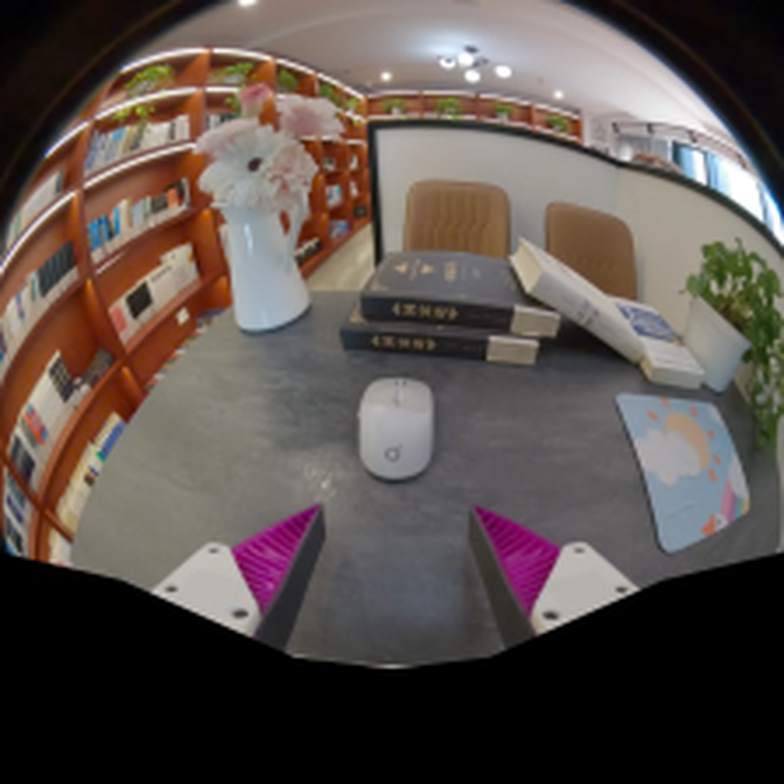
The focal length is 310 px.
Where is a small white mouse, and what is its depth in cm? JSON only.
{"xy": [397, 414], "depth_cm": 24.3}
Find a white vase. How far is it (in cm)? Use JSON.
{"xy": [267, 288], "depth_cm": 39.4}
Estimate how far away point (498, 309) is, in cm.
32.4
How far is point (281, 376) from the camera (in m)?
0.346
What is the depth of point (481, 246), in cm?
108.2
